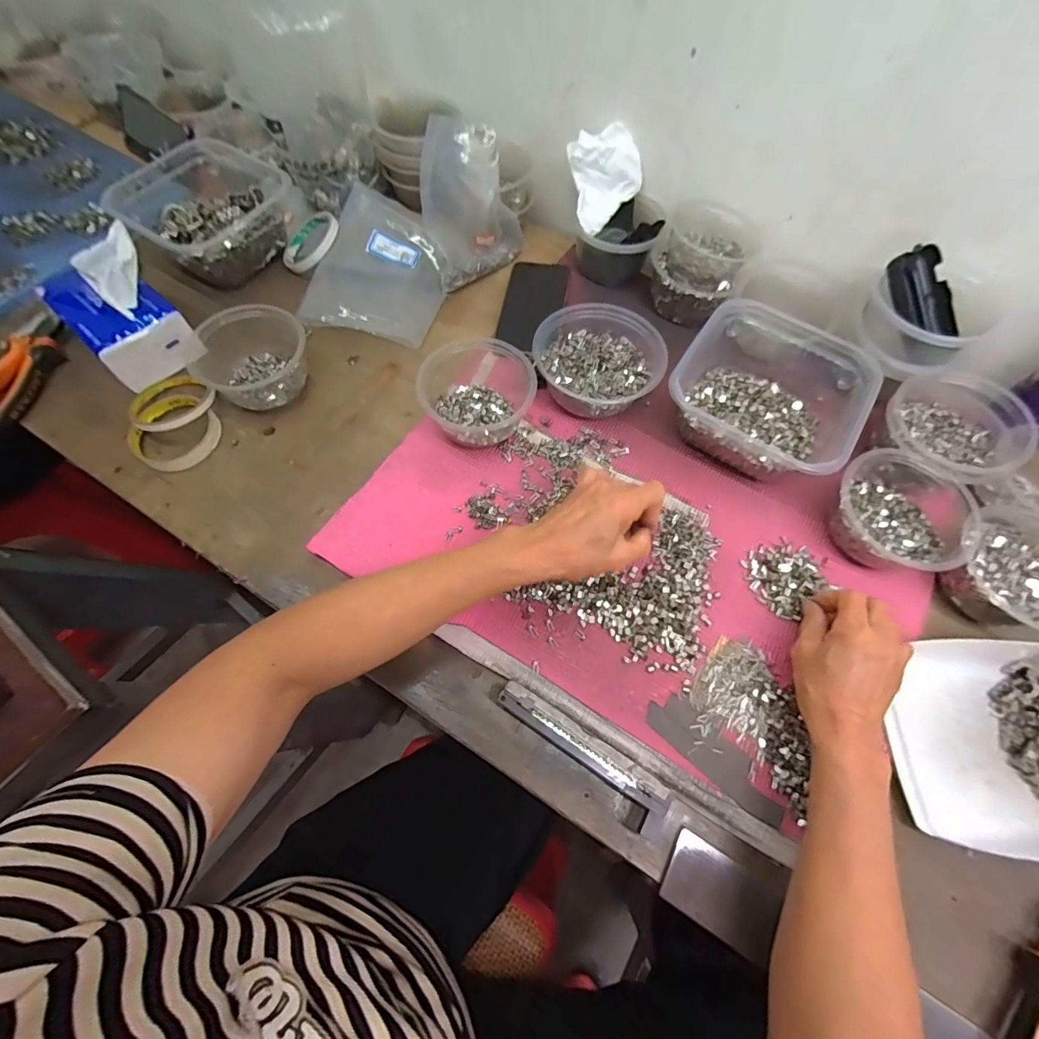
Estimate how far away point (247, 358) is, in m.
0.480
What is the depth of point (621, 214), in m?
0.532
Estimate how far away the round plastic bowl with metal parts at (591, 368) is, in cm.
51.1
